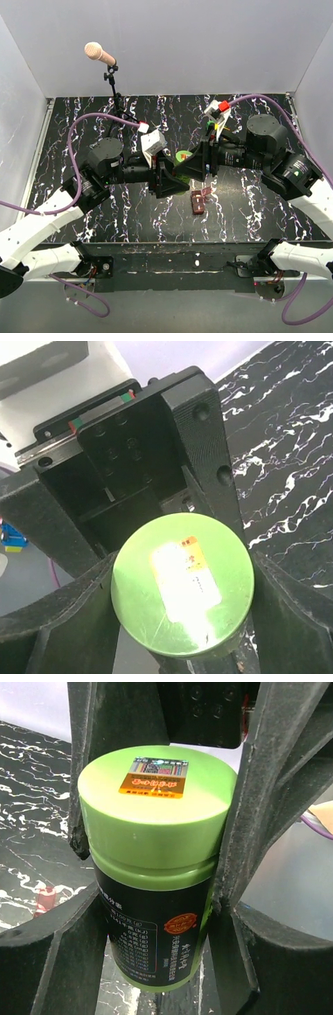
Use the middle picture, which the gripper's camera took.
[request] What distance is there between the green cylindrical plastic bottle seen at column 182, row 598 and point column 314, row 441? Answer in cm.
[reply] ~53.4 cm
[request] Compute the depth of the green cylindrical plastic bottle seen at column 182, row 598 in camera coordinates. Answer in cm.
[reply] ~11.1 cm
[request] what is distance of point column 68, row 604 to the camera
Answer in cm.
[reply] ~8.9 cm
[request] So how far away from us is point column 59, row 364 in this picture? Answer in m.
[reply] ~0.124 m
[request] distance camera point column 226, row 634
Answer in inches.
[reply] ~4.1 in
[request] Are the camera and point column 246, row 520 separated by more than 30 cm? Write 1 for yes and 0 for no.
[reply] 1
